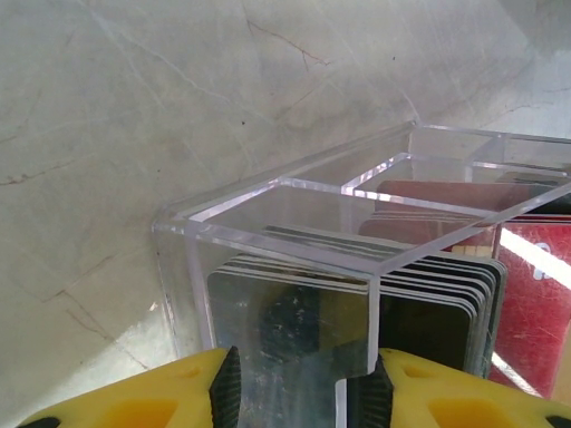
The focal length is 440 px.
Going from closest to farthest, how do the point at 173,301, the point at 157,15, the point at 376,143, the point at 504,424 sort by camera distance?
the point at 504,424 → the point at 157,15 → the point at 173,301 → the point at 376,143

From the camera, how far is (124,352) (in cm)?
9.9

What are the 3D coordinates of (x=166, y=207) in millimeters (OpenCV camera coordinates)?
(-26, -1, 95)

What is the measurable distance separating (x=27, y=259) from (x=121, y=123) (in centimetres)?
3.0

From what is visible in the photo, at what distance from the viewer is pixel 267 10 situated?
3.81 inches

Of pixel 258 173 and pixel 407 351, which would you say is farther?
pixel 258 173

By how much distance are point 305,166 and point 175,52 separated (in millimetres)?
45

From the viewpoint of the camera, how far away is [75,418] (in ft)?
0.21

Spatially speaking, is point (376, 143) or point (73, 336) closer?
point (73, 336)

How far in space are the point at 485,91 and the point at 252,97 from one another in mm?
118

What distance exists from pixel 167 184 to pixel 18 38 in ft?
0.12

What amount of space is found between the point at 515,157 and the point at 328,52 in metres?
0.06

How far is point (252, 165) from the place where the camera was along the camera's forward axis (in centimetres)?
10.7

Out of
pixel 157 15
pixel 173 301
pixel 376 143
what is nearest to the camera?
pixel 157 15

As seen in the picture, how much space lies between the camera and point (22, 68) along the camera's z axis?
70 millimetres

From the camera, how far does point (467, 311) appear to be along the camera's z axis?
79 mm

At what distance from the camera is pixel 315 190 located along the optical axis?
111 millimetres

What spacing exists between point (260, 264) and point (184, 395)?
0.089 ft

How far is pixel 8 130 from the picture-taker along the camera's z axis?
7.2cm

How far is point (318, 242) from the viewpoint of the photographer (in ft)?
0.30

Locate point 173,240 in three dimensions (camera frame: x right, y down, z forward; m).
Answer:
(-0.024, 0.006, 0.095)

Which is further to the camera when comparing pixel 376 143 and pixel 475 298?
pixel 376 143

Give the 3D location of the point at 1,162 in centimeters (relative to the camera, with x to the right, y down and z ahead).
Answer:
(-4.7, -0.9, 7.3)
